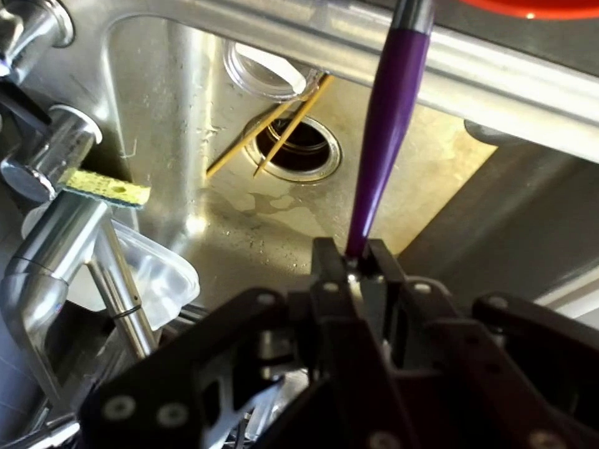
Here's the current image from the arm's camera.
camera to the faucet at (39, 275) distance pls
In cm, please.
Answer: 38
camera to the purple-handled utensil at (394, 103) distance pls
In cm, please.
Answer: 13
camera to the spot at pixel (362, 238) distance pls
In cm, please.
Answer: 15
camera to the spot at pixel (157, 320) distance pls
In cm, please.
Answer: 54
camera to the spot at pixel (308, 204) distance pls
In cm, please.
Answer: 62
